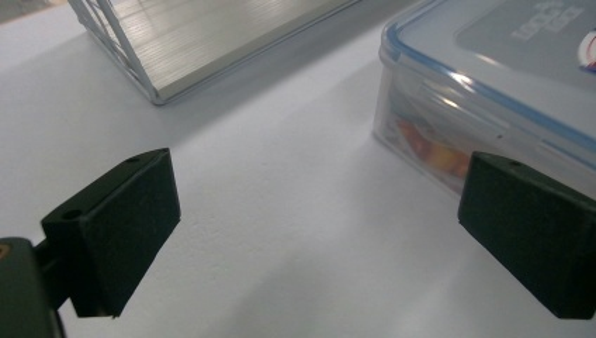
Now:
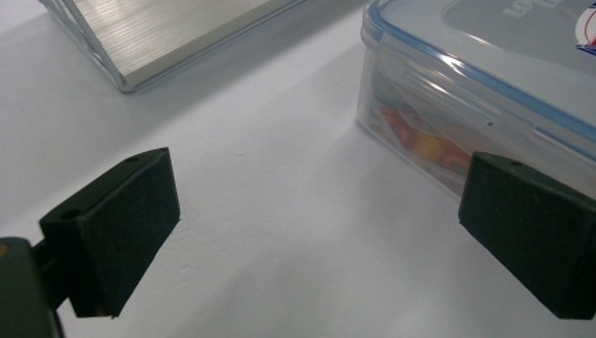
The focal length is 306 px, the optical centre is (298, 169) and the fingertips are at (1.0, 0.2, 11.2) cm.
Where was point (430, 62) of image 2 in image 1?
[443, 80]
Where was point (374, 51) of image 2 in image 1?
[391, 69]
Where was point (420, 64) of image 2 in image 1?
[434, 81]
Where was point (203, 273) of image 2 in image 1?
[231, 272]
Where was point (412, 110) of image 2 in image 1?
[427, 123]
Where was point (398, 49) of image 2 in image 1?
[414, 68]
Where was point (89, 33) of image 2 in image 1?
[129, 51]
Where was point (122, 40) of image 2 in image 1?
[156, 57]
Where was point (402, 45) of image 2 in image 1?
[418, 65]
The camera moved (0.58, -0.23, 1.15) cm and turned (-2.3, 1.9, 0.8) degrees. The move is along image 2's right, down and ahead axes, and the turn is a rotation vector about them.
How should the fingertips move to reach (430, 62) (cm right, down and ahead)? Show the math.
Match in image 1: (443, 80)
Lens distortion: small
With the camera's turn undone = (443, 80) rotated by (2.3, -1.9, -0.8) degrees = (431, 66)
Disparity in y = 66 - 62 = 4 px, too small to triangulate
Depth by eye ~ 12.7 cm
Right of the camera = (x - centre x) * depth / focal length = (430 - 298) * 12.7 / 306 = 5.5 cm
Down from the camera = (y - centre y) * depth / focal length = (62 - 169) * 12.7 / 306 = -4.4 cm
Offset = (right, down, depth) - fingertips = (5.5, -4.4, 12.7) - (1.0, 0.2, 11.2) = (4.5, -4.6, 1.5) cm
Is that point where the fingertips would close? no
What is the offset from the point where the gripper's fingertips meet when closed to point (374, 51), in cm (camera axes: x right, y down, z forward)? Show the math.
Match in image 1: (391, 69)
Lens distortion: small
With the camera's turn undone = (391, 69) rotated by (2.3, -1.9, -0.8) degrees = (380, 55)
Disparity in x = 380 - 374 = 6 px, too small to triangulate
Depth by eye ~ 14.4 cm
Right of the camera = (x - centre x) * depth / focal length = (374 - 298) * 14.4 / 306 = 3.6 cm
Down from the camera = (y - centre y) * depth / focal length = (51 - 169) * 14.4 / 306 = -5.6 cm
Offset = (right, down, depth) - fingertips = (3.6, -5.6, 14.4) - (1.0, 0.2, 11.2) = (2.6, -5.8, 3.2) cm
Is that point where the fingertips would close? no
